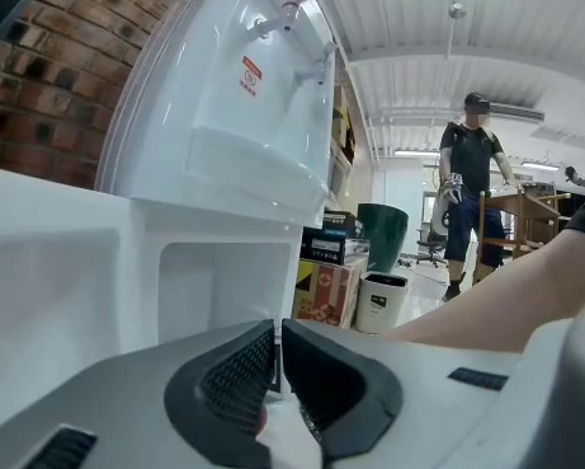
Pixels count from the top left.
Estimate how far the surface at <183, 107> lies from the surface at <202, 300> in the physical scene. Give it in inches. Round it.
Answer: 15in
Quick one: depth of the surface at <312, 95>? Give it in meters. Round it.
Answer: 0.30m
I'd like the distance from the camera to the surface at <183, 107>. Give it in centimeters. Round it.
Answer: 10cm
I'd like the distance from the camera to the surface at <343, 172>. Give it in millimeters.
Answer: 692mm
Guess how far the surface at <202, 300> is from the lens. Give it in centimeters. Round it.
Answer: 37cm
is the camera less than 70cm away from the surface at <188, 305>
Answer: yes
